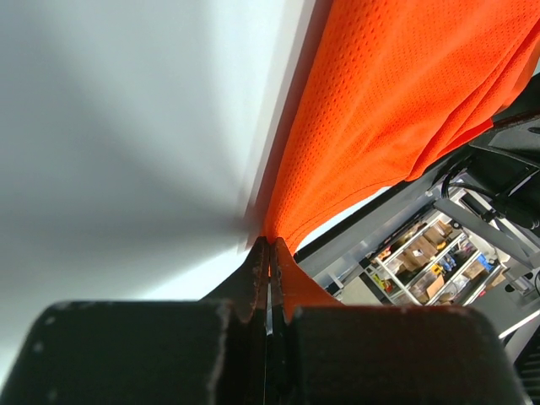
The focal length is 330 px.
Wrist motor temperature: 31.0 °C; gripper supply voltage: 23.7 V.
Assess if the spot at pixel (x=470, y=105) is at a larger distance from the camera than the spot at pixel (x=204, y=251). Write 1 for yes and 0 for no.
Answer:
1
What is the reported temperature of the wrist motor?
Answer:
31.0 °C
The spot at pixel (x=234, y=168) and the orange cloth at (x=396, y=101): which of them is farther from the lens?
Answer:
the orange cloth at (x=396, y=101)
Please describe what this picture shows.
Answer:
A dark gripper pinches the edge of a bright orange mesh fabric beside a smooth pale surface, with shelves holding boxes and other items in the background.
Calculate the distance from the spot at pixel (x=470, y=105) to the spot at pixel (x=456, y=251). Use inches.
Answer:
178.2 in
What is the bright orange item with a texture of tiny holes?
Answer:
A piece of mesh fabric.
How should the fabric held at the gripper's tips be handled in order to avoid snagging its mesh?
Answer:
Grip gently and move slowly.
